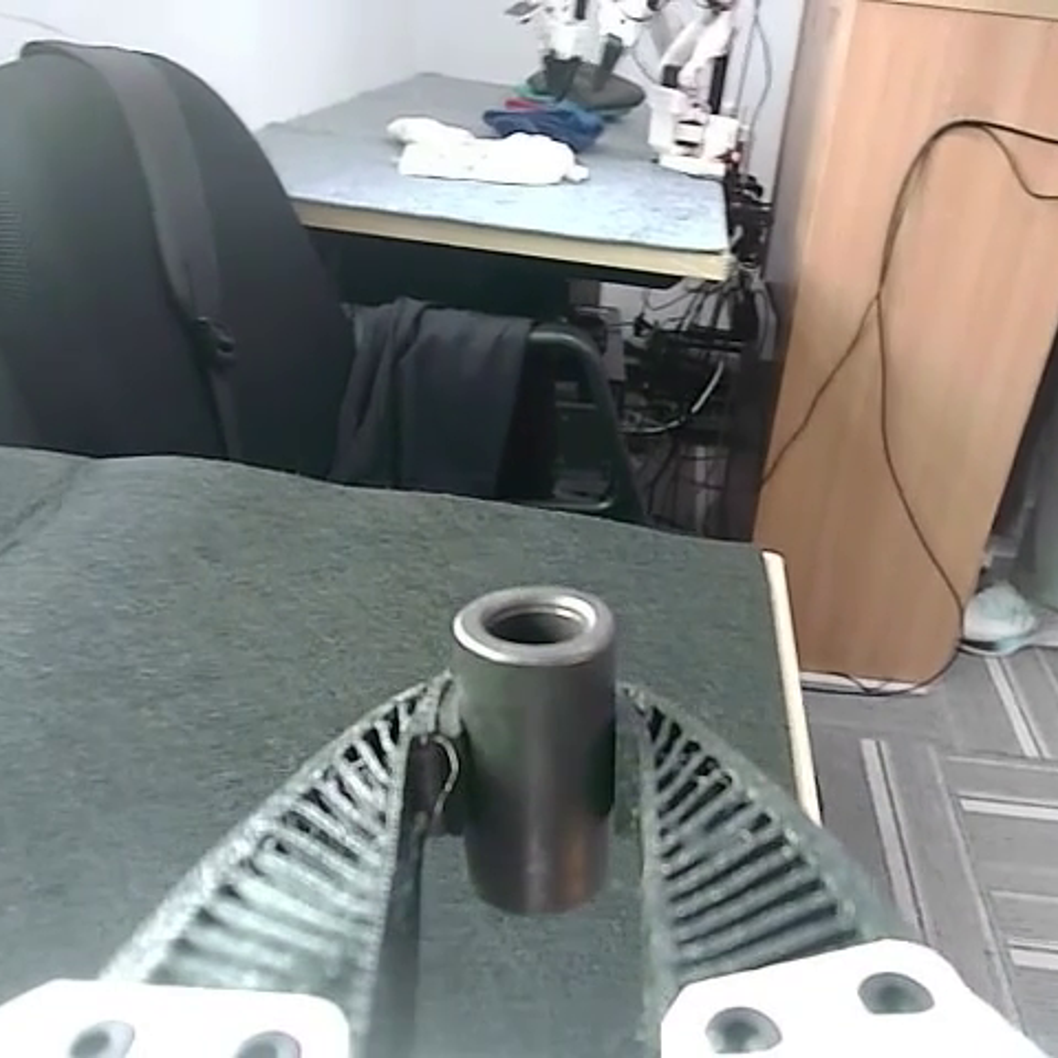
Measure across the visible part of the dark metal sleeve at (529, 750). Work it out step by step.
Real size ≈ 1.8 cm
Endpoints: (466, 750), (613, 750)
Apparent size = 613 - 466 = 147 px
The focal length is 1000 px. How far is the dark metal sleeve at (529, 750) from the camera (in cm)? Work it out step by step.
Distance = focal length * real size / apparent size = 1000 * 1.8 / 147 = 12.2 cm
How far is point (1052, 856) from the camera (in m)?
1.05
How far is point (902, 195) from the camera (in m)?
0.95
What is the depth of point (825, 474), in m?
1.11
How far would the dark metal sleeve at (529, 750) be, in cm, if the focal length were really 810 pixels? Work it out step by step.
Distance = focal length * real size / apparent size = 810 * 1.8 / 147 = 9.9 cm
